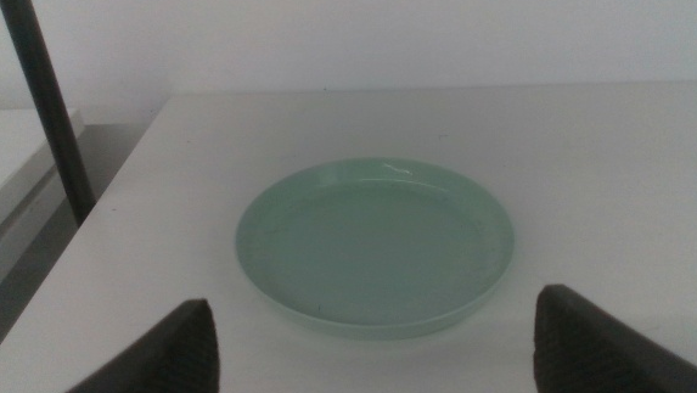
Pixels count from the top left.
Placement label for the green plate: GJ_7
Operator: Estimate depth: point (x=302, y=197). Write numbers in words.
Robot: forty-three centimetres
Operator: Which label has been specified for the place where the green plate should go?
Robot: The specified placement label is GJ_7.
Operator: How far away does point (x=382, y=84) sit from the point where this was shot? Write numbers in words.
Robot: sixty-three centimetres
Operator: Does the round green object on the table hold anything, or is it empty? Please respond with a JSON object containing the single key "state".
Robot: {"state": "empty"}
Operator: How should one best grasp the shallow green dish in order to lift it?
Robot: Grip it gently by the rim.
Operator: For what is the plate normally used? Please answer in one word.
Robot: Serving
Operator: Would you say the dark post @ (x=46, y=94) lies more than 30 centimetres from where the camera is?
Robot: yes
